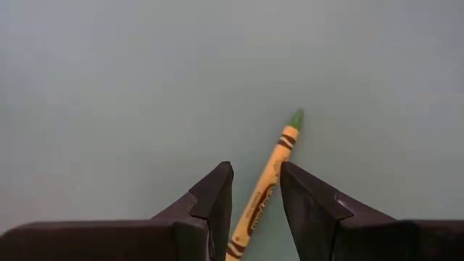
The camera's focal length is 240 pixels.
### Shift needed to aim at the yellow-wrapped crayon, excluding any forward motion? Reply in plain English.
0.8cm right and 1.4cm down to line up with the yellow-wrapped crayon.

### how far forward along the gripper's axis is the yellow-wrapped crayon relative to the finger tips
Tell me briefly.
1.7cm ahead.

